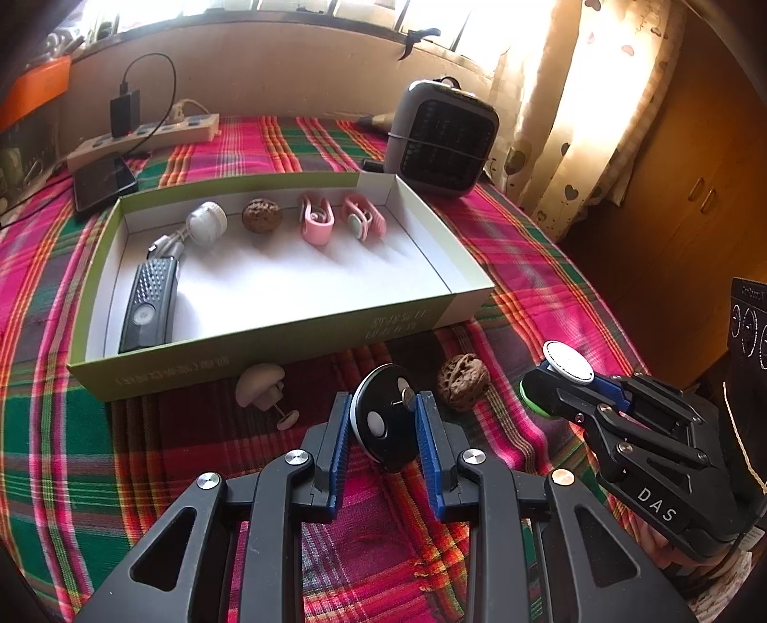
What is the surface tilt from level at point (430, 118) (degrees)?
84
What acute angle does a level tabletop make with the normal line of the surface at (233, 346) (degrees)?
2
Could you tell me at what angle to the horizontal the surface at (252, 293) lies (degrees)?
0
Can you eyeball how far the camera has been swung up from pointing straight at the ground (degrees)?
44
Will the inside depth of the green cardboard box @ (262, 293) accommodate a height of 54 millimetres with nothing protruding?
no
